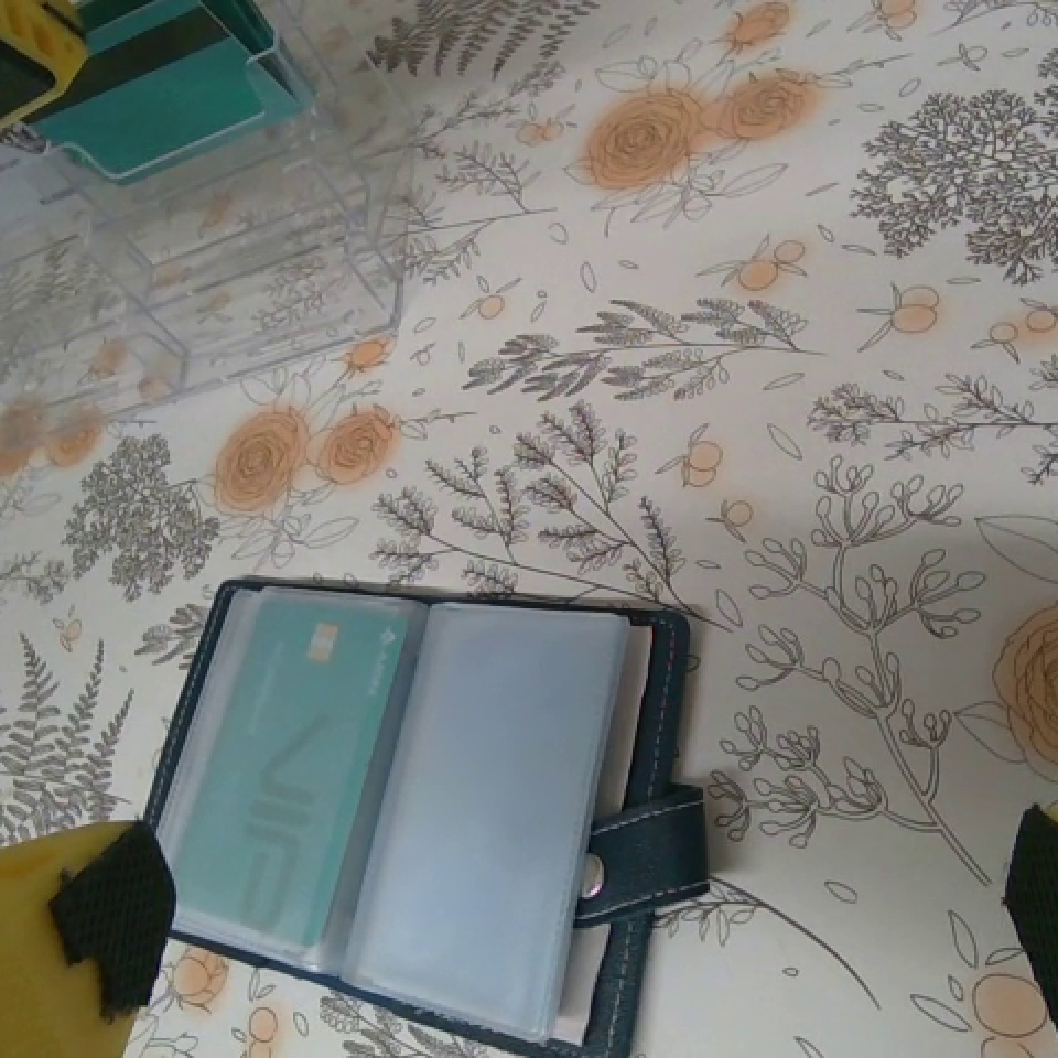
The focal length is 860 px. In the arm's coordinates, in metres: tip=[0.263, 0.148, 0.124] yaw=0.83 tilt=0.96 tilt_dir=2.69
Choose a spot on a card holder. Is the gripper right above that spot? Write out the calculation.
Card holder: pixel (422, 816)
Going straight down, the gripper lands at: (787, 905)
Offset right in the image ≈ -0.085 m
Offset up in the image ≈ 0.023 m
Image right, in the arm's axes = (cos(yaw), sin(yaw)) = (cos(0.83), sin(0.83)) = (0.675, 0.738)
Image up, in the arm's axes = (-sin(yaw), cos(yaw)) = (-0.738, 0.675)
Move = offset right × image right + offset up × image up = -0.085 × (0.675, 0.738) + 0.023 × (-0.738, 0.675) = (-0.074, -0.047) m
Target = tip + move = (0.263, 0.148) + (-0.074, -0.047) = (0.189, 0.101) m
Distance to move = √((-0.074)² + (-0.047)²) = 0.088 m
Lined up (within 0.02 m)? 0.088 ≥ 0.02, so no
